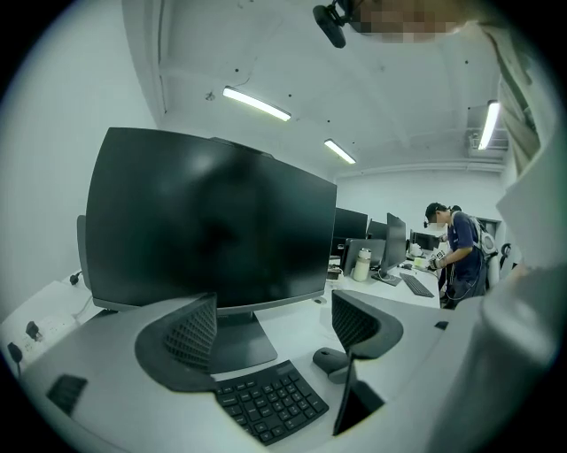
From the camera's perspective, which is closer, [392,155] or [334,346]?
[334,346]

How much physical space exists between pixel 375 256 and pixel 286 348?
1062 mm

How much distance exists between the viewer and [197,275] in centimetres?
19.6

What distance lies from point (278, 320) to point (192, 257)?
0.328 metres

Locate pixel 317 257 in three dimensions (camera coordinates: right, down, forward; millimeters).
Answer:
(91, 80, 333)

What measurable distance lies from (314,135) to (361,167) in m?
1.890

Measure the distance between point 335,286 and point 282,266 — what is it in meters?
0.491

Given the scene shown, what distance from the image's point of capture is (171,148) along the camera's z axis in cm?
16.2

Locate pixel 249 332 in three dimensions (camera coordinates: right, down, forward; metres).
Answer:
(-0.086, 0.277, 0.292)

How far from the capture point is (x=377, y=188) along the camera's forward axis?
3.386m

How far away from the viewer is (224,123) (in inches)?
102.61

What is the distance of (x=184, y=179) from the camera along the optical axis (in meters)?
0.180

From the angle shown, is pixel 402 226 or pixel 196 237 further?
pixel 402 226

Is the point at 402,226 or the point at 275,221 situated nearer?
the point at 275,221

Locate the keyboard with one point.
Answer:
(271, 403)

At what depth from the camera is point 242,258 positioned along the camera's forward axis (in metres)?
0.236

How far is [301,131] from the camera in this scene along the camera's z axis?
2961 mm

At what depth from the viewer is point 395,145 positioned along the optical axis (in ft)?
8.484
